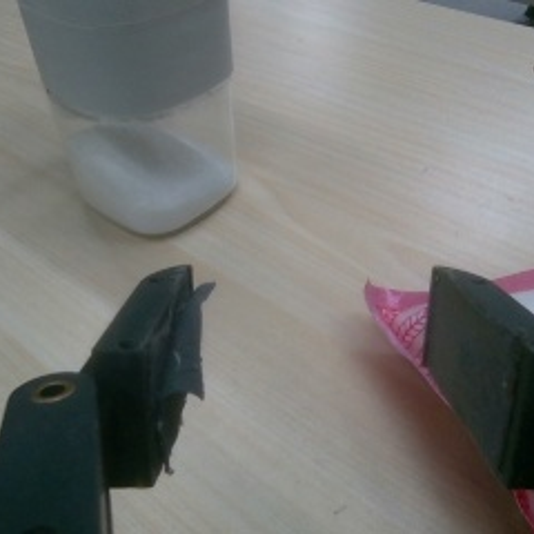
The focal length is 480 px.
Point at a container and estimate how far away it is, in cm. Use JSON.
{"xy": [143, 123], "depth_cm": 19.6}
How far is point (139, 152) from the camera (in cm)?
20.8
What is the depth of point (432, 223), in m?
0.25
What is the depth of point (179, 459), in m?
0.17
